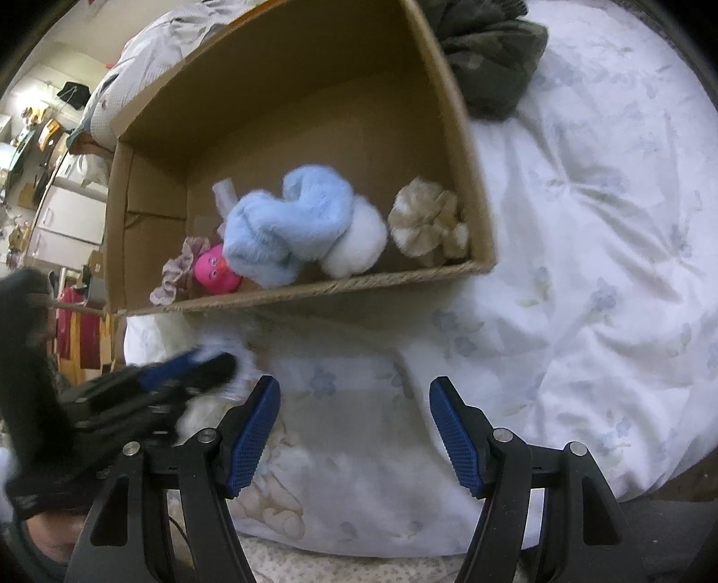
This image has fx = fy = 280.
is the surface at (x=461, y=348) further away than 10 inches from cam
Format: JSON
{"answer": false}

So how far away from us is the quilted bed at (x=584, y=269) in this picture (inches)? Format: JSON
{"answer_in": 5.0}

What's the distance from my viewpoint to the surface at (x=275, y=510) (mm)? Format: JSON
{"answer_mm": 181}

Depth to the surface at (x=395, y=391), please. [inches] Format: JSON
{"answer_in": 6.6}

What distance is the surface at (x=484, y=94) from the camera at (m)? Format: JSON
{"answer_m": 0.144}

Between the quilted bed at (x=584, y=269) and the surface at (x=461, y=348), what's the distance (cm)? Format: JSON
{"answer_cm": 9.6}

